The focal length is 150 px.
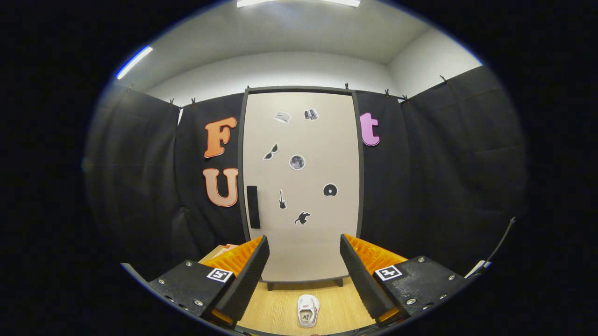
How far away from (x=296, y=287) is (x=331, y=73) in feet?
5.757

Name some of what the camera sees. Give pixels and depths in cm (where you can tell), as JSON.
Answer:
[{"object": "black vertical handle", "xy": [252, 206], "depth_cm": 39.3}, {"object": "thin cable", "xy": [500, 242]}, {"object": "wooden floor", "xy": [336, 304]}, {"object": "shoe cabinet", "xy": [301, 186], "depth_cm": 41.7}, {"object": "small white shoe", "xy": [308, 311]}]

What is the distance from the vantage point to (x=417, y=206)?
85.8 centimetres

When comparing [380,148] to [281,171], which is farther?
[380,148]

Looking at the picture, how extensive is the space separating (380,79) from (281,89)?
1.366m

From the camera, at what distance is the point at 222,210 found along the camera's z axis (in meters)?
0.960

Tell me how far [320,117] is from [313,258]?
50.1cm

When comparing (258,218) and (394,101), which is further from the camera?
(394,101)

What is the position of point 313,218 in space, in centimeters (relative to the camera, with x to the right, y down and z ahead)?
(3.0, 14.4, 41.9)

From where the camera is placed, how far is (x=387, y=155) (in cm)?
106.6

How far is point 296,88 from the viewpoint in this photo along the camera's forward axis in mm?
395

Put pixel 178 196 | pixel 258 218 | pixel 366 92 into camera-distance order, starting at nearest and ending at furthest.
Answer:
pixel 258 218, pixel 178 196, pixel 366 92

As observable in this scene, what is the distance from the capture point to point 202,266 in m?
0.067

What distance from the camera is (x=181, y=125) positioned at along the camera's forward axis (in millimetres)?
931

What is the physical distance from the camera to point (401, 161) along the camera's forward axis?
101.7 centimetres

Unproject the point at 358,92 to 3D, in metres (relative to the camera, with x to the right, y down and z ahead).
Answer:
(0.474, -0.799, 1.062)

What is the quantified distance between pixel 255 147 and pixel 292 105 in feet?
0.587

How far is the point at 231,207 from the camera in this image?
0.964 meters
